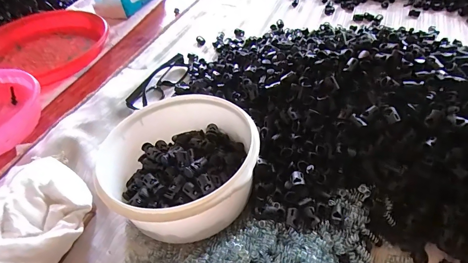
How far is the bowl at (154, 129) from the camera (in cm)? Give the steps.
Endpoints: (94, 164), (256, 164)
Physical size ≈ 17.6 cm
Apparent size = 256 − 94 = 162 px
Focal length ≈ 310 px
Distance from the camera = focal length × physical size / apparent size = 310 × 17.6 / 162 = 33.7 cm
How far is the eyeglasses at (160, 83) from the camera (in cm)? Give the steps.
Endpoints: (128, 108), (183, 56)
Physical size ≈ 12.1 cm
Apparent size = √((183 − 128)² + (108 − 56)²) = 76 px
Distance from the camera = focal length × physical size / apparent size = 310 × 12.1 / 76 = 49.4 cm
